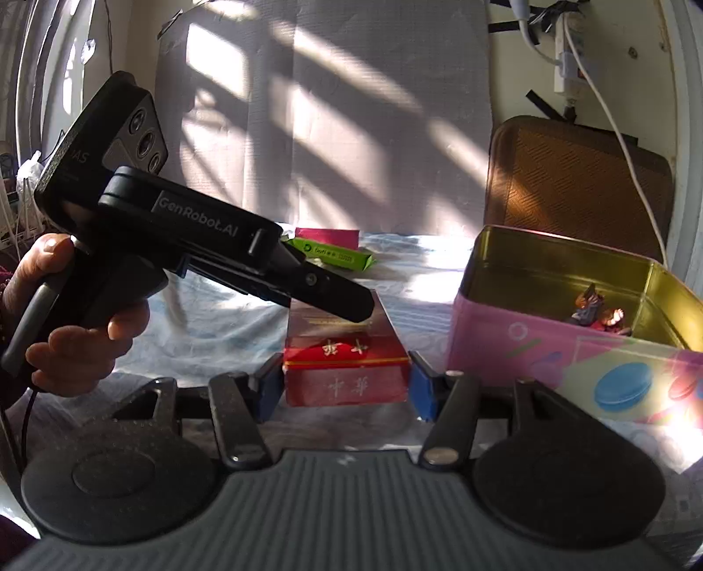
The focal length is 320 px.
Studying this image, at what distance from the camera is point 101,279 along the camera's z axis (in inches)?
4.73

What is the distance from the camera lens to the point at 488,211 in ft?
1.62

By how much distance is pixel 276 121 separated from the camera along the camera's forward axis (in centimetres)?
57.9

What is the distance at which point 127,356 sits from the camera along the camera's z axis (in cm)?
25.2

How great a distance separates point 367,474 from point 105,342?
0.14 m

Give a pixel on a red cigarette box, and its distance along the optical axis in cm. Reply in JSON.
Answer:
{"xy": [345, 352], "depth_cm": 12.1}

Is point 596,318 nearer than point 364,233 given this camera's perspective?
Yes

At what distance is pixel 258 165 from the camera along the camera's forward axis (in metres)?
0.63

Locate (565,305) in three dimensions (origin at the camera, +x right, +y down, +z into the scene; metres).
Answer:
(0.299, 0.029, 0.368)

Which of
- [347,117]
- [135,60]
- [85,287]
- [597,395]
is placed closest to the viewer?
[85,287]

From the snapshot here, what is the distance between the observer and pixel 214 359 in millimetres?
259

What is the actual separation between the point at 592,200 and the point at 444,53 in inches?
13.46

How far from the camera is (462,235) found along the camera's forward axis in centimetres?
53.5

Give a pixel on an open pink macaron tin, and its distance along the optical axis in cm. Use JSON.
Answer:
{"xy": [549, 347], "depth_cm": 18.8}

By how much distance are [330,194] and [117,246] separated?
0.51 metres

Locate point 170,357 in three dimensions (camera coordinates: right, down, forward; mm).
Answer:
(-152, 65, 258)

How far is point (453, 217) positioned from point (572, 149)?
0.790 feet

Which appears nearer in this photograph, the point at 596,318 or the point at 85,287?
the point at 85,287

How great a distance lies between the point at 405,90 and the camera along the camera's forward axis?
47.8 centimetres

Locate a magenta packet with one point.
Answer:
[327, 237]
